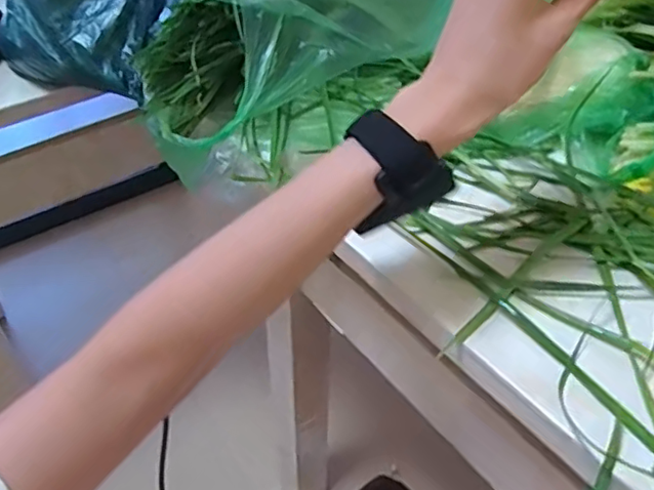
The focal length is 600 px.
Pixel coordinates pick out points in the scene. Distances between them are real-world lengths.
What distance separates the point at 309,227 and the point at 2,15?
0.568m

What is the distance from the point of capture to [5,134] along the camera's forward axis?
0.652 metres

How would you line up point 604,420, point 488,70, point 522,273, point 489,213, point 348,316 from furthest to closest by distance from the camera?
point 348,316 → point 489,213 → point 522,273 → point 604,420 → point 488,70

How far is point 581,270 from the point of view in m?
0.458

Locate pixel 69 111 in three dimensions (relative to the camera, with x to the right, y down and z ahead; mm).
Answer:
(-309, -160, 674)

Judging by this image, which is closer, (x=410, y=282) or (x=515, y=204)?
(x=410, y=282)

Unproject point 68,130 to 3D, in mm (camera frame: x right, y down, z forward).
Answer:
(-340, -150, 740)

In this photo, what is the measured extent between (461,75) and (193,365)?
209 mm

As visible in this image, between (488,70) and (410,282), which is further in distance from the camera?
(410,282)

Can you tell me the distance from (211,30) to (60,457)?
0.396m

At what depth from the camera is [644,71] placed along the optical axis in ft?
1.775

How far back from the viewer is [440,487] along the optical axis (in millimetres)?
1149

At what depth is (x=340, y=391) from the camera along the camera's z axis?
1.120 m

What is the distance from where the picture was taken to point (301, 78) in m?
0.493

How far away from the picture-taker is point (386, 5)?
0.572 meters

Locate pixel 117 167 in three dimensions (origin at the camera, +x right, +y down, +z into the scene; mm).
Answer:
(-290, -107, 790)

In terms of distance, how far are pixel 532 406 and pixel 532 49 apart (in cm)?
21.4

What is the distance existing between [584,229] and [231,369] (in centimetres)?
74.4

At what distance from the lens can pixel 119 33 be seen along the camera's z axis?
0.581 metres

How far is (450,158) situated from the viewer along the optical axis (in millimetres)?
550

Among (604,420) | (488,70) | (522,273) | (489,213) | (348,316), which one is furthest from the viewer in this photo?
(348,316)

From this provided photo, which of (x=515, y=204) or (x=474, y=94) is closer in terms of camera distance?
(x=474, y=94)

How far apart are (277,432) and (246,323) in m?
0.840
